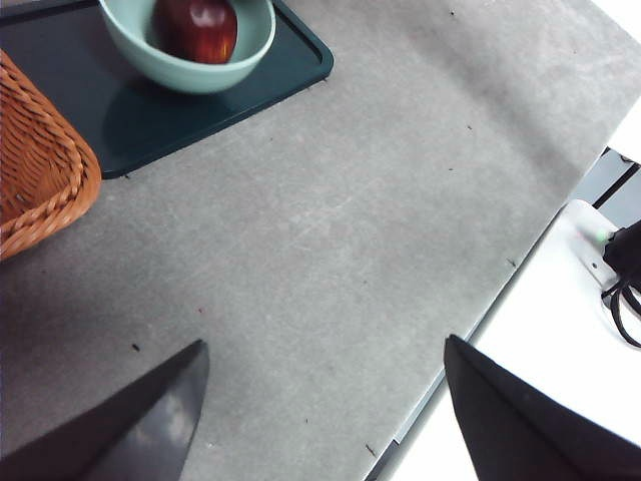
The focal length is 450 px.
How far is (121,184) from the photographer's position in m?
0.317

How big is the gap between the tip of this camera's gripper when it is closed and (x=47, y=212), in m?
0.181

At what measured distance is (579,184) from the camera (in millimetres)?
515

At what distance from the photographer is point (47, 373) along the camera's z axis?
0.250m

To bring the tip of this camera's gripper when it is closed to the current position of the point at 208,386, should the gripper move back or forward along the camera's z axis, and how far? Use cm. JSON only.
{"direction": "forward", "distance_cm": 15.3}

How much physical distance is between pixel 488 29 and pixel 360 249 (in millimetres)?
417

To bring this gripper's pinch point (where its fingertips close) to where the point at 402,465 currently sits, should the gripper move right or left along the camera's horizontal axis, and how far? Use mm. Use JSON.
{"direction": "right", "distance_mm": 47}

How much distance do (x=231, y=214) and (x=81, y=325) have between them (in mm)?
122

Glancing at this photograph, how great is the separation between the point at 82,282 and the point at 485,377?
0.844 ft

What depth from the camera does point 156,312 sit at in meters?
0.285

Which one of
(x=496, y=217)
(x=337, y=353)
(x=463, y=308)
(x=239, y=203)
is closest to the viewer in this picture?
(x=337, y=353)

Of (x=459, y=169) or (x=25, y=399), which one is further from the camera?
(x=459, y=169)

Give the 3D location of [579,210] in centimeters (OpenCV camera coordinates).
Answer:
(26.9, -3.2, 48.9)

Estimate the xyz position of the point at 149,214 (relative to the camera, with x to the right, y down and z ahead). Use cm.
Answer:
(-12.3, -1.8, 31.3)

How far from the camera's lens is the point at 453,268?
0.390m

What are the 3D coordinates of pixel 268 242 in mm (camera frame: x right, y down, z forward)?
(-44, 1, 337)

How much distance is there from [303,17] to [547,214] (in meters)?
0.324

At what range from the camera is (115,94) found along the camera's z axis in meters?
0.343

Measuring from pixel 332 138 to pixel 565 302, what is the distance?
260mm

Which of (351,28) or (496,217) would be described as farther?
(351,28)

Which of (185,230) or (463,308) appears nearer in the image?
(185,230)

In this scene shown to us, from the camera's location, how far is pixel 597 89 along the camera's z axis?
63.7 cm

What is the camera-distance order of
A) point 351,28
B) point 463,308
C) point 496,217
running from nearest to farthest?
1. point 463,308
2. point 496,217
3. point 351,28

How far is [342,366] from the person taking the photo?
0.313 meters

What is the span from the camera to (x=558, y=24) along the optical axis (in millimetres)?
690

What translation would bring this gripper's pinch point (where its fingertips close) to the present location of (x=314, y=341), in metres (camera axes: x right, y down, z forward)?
(-0.010, 0.040, 0.191)

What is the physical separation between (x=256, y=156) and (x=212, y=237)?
0.085m
